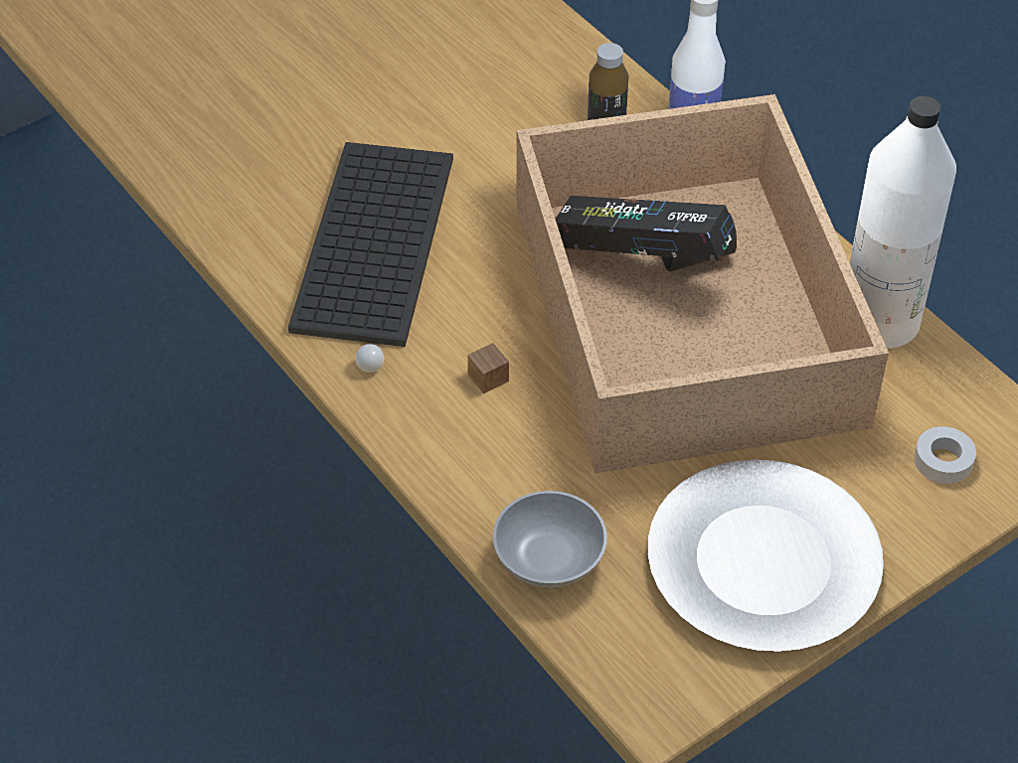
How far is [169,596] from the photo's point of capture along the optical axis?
2.75 meters

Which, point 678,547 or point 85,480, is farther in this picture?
point 85,480

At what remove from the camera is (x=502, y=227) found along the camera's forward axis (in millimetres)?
2280

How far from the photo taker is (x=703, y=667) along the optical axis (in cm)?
189.4

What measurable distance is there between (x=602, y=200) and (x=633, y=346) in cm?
17.1

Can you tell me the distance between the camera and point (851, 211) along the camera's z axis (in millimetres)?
3240

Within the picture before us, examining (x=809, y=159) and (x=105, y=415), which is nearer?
(x=105, y=415)

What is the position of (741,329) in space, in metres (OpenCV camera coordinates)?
(0.255, -0.057, 2.173)

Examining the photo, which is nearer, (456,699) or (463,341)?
(463,341)

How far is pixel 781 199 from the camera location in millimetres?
2245

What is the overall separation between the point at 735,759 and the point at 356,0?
43.32 inches

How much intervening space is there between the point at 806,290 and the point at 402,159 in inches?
19.71

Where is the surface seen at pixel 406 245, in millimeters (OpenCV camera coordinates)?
(-116, -153, 2236)

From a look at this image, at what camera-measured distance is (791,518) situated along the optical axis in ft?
6.57

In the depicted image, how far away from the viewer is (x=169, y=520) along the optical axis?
2.83 m

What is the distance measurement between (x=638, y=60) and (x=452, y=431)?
5.122ft

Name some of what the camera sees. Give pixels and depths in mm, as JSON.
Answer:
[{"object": "keyboard", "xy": [372, 244], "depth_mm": 2237}, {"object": "bowl", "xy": [550, 538], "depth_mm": 1987}]

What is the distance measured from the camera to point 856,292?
204.8cm
